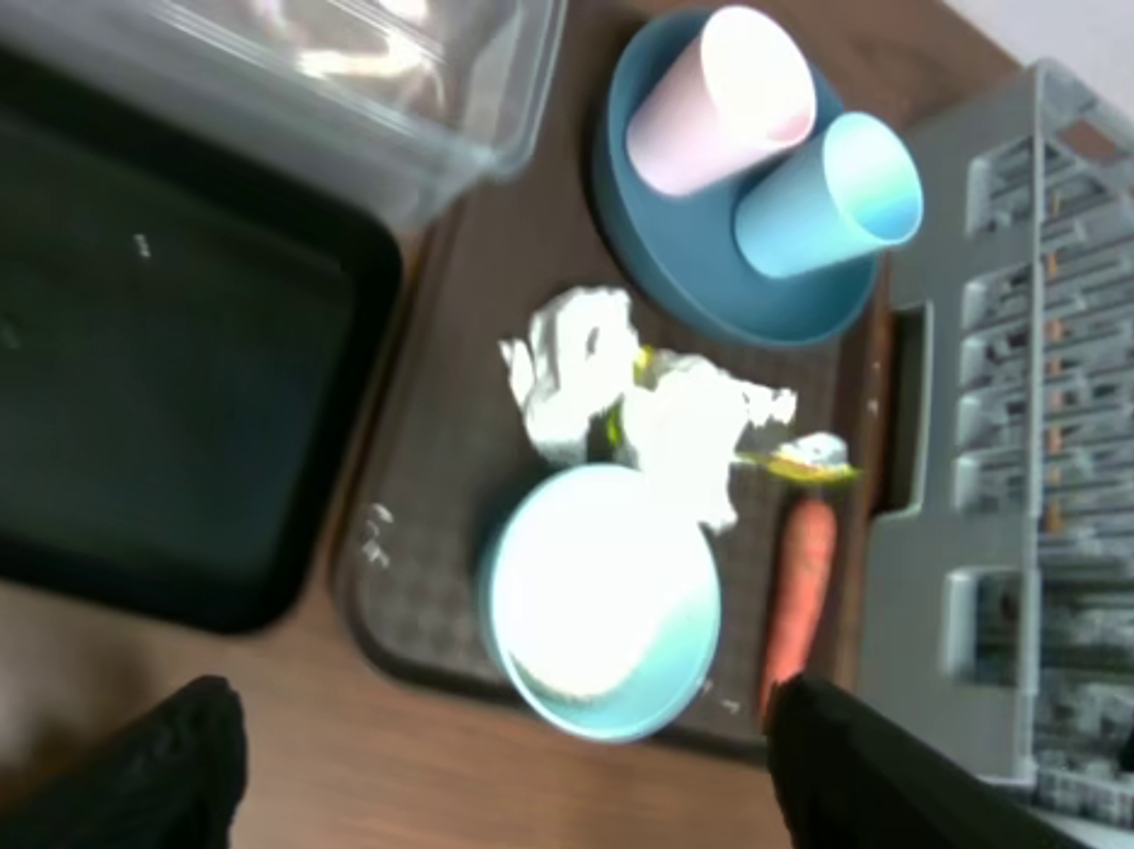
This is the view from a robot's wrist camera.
Does the light blue cup located at (837, 206) fit in 30 mm of space side to side? no
Estimate depth: the light blue cup located at (837, 206). Measure in millimetres. 408
